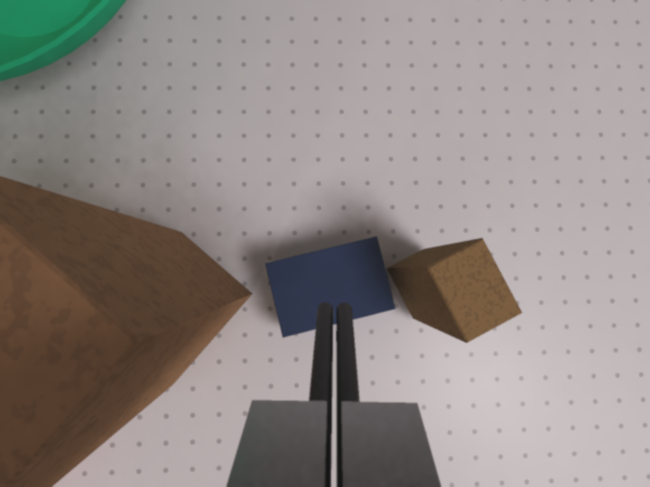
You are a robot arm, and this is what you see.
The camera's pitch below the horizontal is 85 deg.
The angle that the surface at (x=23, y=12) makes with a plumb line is 90 deg.
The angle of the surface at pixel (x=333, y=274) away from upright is 90 deg.
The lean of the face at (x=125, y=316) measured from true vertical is 0 deg.
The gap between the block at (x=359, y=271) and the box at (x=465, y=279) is 0.7 cm.
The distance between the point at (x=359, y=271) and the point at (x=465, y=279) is 6.4 cm.
